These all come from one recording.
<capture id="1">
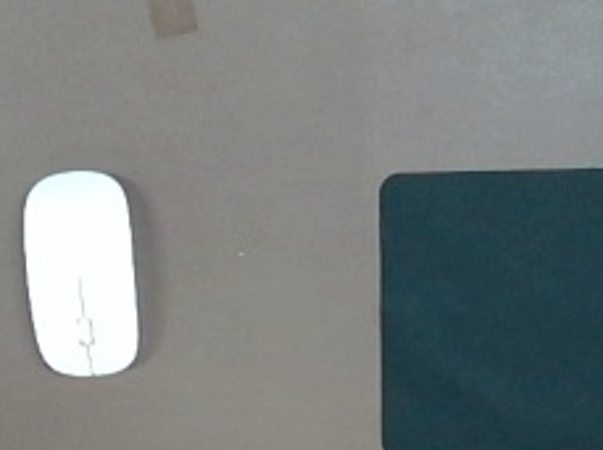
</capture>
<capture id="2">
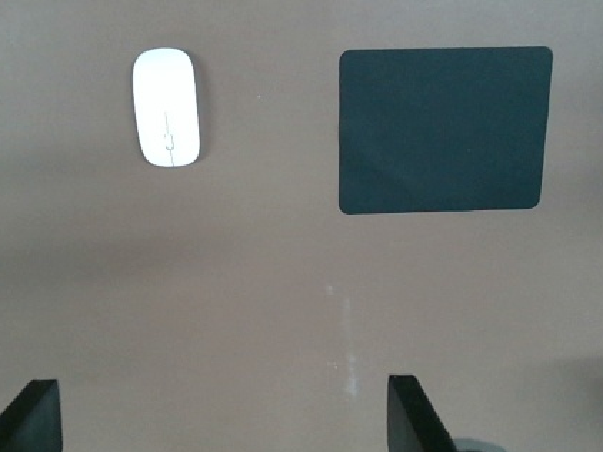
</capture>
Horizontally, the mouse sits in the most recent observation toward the left.
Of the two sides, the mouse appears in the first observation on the left.
